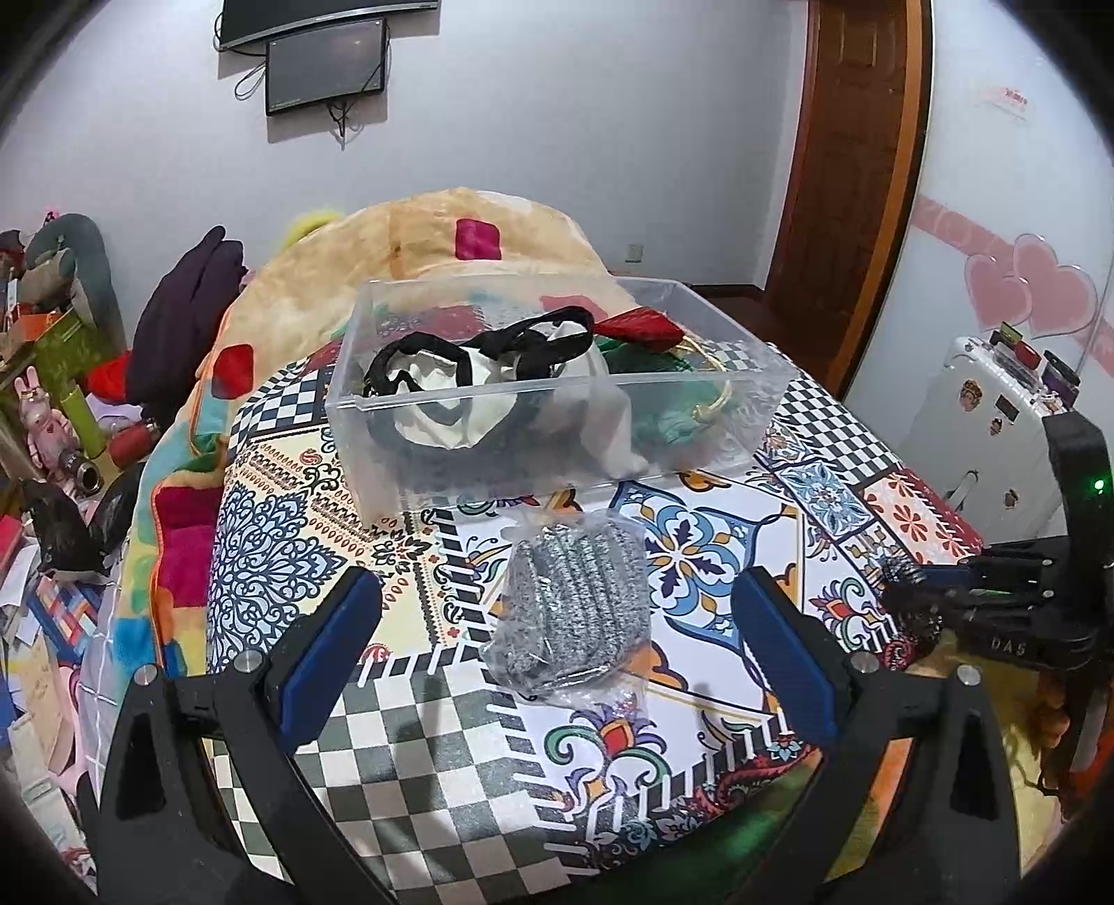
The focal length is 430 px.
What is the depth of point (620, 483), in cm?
24.8
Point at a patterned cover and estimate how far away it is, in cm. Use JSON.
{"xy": [293, 537], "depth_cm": 19.0}
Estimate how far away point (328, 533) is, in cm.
19.6
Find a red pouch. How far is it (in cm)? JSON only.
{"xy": [638, 328], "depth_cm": 22.2}
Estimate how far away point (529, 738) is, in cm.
13.4
